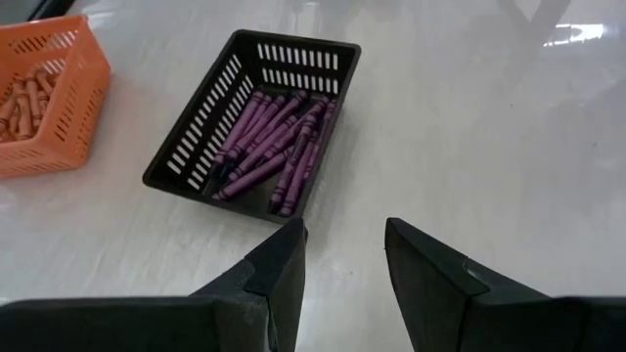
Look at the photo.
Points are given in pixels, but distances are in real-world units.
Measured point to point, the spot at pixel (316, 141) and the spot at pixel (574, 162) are 8.0 inches apart.
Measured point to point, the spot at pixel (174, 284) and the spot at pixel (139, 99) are 8.0 inches apart.
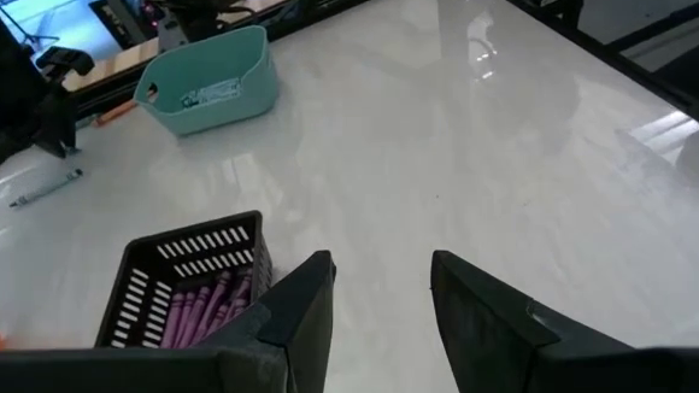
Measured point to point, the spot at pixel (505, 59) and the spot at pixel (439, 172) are 6.9 inches apart.
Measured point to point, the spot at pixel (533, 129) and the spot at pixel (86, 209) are 18.9 inches apart.
